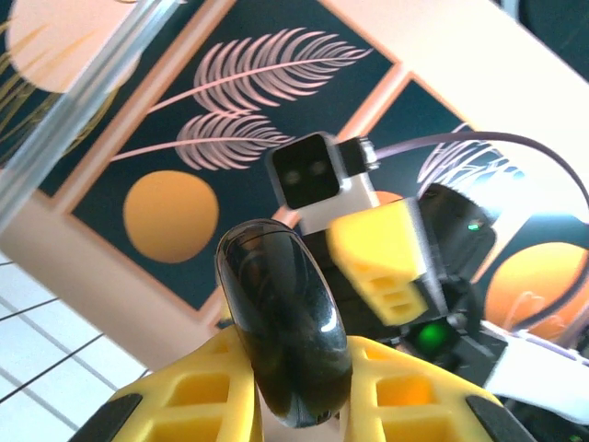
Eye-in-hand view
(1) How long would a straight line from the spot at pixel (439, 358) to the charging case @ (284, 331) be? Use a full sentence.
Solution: Between the spot at pixel (439, 358) and the charging case @ (284, 331), the distance is 24.1 centimetres.
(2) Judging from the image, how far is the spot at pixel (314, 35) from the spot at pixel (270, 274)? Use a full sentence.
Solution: From the spot at pixel (314, 35) to the spot at pixel (270, 274) it is 72.3 centimetres.
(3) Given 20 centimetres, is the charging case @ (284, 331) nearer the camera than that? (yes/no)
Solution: Yes
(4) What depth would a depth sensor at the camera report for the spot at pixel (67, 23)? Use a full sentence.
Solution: The spot at pixel (67, 23) has a depth from the camera of 55.0 centimetres.
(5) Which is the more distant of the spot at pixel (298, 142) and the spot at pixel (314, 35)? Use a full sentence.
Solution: Of the spot at pixel (298, 142) and the spot at pixel (314, 35), the one farther from the camera is the spot at pixel (314, 35).
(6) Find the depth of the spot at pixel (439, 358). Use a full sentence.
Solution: The picture puts the spot at pixel (439, 358) at a depth of 26.8 centimetres.
